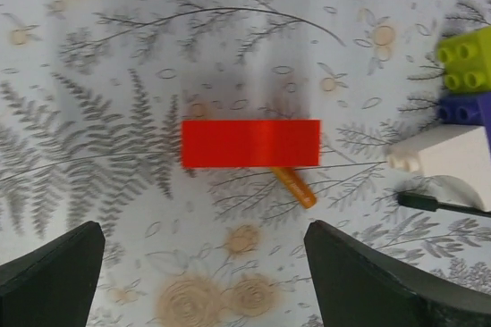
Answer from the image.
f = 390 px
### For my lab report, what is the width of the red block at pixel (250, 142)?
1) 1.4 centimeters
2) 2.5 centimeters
2

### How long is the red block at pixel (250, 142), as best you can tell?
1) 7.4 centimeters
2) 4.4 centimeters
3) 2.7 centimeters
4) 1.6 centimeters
1

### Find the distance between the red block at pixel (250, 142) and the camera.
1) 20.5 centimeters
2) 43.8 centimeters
1

